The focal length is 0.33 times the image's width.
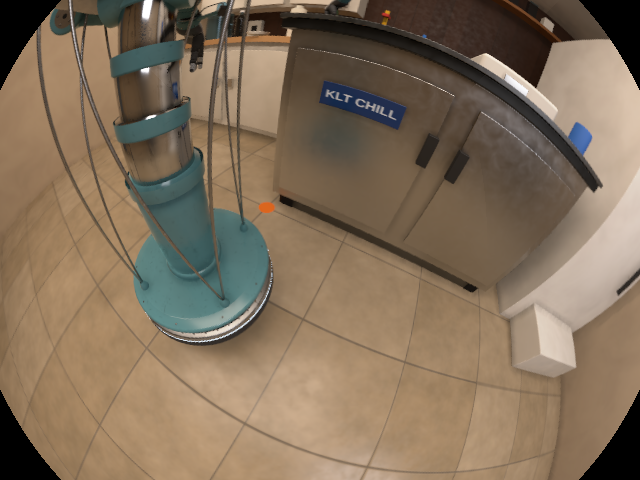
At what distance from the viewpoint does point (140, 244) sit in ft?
2.610

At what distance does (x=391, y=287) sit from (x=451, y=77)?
35.06 inches

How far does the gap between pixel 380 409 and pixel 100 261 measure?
142.9 cm

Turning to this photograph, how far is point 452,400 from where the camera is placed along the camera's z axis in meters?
0.599

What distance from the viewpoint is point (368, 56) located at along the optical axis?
50.4cm

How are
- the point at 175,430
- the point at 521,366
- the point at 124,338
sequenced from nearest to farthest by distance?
1. the point at 175,430
2. the point at 124,338
3. the point at 521,366

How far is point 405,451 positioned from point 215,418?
0.683 metres

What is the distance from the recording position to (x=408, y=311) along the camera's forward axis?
86.8cm

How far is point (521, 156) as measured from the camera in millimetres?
458

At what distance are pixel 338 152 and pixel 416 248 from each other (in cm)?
56.0

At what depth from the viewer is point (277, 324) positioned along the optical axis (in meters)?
0.735

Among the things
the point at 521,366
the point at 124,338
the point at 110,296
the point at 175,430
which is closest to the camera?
the point at 175,430

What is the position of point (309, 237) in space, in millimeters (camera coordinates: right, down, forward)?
(-51, -12, 1040)

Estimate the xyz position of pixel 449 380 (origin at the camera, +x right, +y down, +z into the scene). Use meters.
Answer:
(0.563, 0.611, 0.662)

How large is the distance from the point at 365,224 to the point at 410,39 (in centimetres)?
78.4

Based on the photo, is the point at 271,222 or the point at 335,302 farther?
the point at 271,222

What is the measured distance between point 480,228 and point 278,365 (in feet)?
3.109

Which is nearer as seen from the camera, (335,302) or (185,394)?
(185,394)

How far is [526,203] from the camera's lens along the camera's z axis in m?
0.540

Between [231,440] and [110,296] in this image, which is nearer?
[231,440]

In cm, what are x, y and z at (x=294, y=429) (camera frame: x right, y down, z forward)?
(-8.3, 61.6, 49.4)

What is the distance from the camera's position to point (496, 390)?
615 millimetres

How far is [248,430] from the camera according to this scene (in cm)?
46.1
